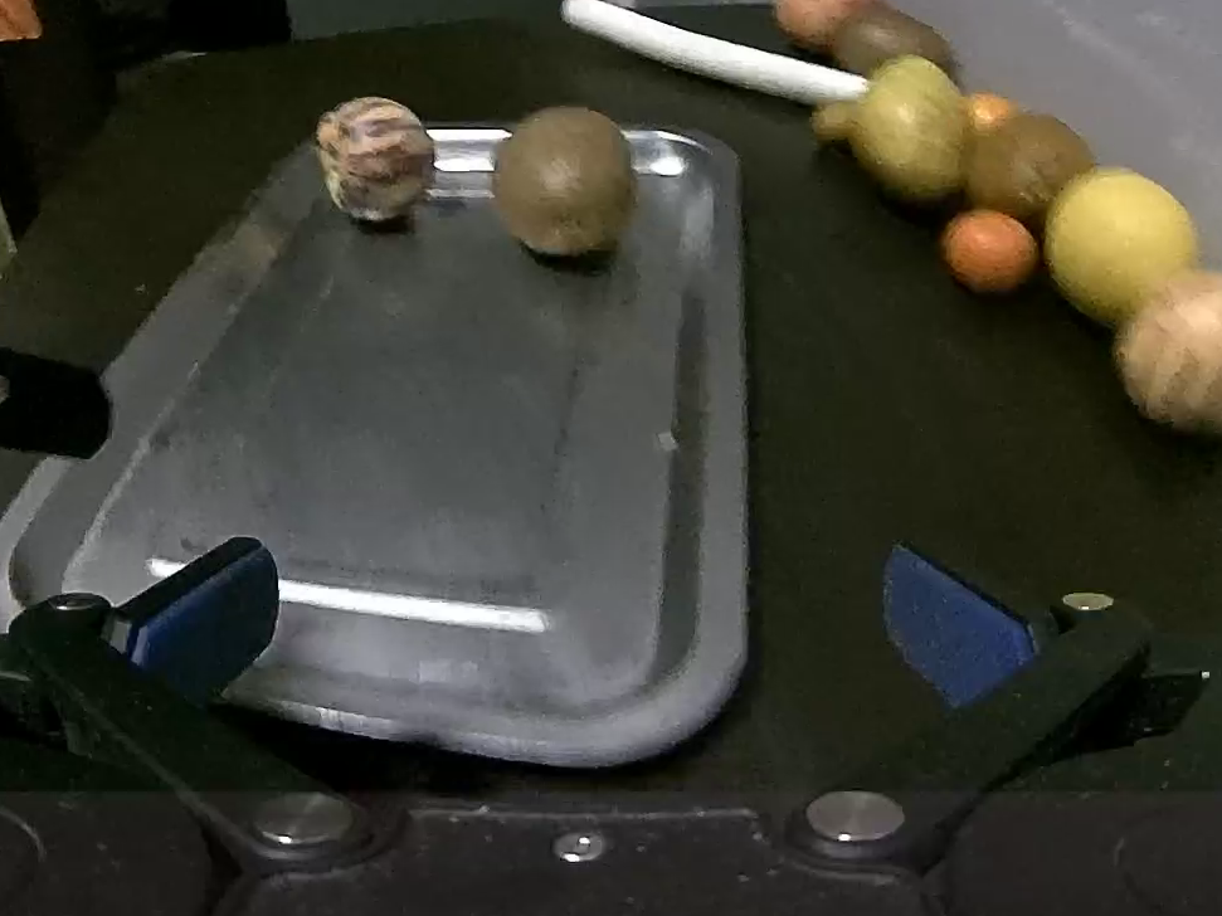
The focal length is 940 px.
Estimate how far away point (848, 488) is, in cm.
26.2
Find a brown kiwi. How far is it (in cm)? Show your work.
Pixel: (566, 165)
Edge pixels: (493, 182), (636, 182)
Size in the image = 636 − 493 = 143 px
True size ≈ 5.4 cm
Distance = focal length × true size ÷ size in the image = 940 × 5.4 ÷ 143 = 35.5 cm
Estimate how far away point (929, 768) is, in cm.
6.2
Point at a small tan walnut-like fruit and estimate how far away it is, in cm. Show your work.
Pixel: (378, 159)
Edge pixels: (363, 97), (392, 219)
Size in the image = √((392 − 363)² + (219 − 97)²) = 125 px
True size ≈ 5.2 cm
Distance = focal length × true size ÷ size in the image = 940 × 5.2 ÷ 125 = 39.1 cm
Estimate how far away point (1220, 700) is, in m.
0.064
